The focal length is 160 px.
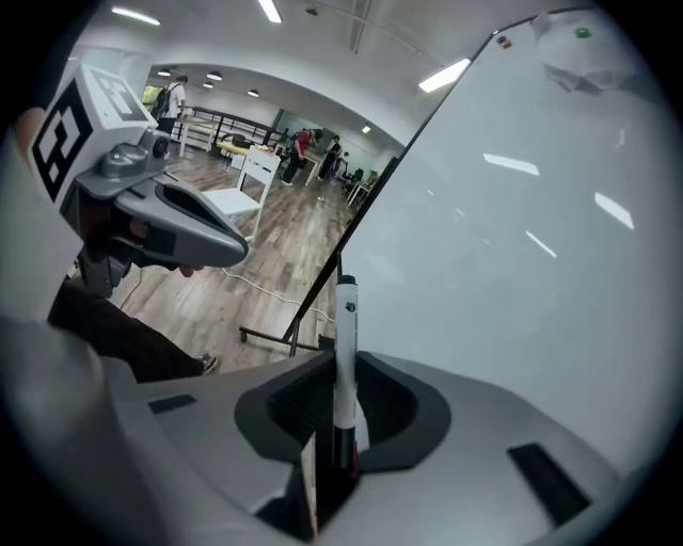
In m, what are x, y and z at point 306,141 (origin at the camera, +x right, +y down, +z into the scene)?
(-0.779, -2.701, 2.711)

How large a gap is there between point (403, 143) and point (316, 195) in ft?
7.773

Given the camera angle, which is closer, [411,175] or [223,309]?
[411,175]

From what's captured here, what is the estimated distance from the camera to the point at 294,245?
1.824m

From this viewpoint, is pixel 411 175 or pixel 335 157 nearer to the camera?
pixel 411 175

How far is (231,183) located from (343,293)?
3.082 m

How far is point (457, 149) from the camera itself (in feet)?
0.574

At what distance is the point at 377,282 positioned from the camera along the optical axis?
0.262 metres

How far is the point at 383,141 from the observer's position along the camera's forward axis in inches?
147.87

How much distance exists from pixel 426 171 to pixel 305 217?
8.353 ft

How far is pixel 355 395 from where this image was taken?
103 mm

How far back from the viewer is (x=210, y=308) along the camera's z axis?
862 millimetres

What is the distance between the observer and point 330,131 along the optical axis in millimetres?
3616

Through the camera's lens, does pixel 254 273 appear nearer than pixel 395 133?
Yes

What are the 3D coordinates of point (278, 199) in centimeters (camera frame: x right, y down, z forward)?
(-114.9, -126.2, 251.6)

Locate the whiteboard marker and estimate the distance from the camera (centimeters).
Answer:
(344, 351), 11.0 centimeters

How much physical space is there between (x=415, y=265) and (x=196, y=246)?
21.7 centimetres

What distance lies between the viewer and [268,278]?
51.05 inches
